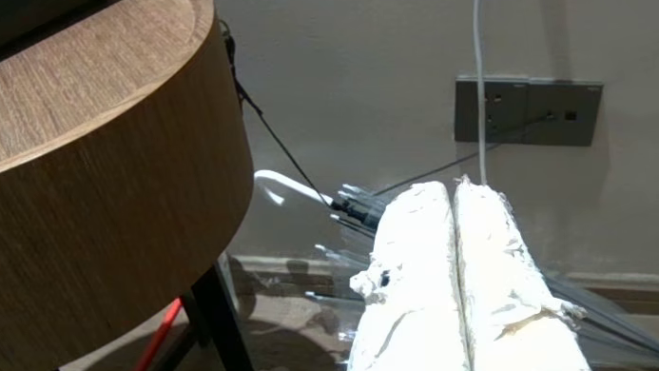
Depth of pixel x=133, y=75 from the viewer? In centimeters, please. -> 42.6 cm.
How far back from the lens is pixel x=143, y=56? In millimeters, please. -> It's roughly 448 mm from the lens.
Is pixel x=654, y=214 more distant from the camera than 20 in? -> Yes.
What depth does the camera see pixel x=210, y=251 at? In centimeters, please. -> It's roughly 49.2 cm from the lens.
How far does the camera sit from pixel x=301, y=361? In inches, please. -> Roughly 37.6 in from the viewpoint.
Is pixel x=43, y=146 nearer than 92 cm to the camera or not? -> Yes.
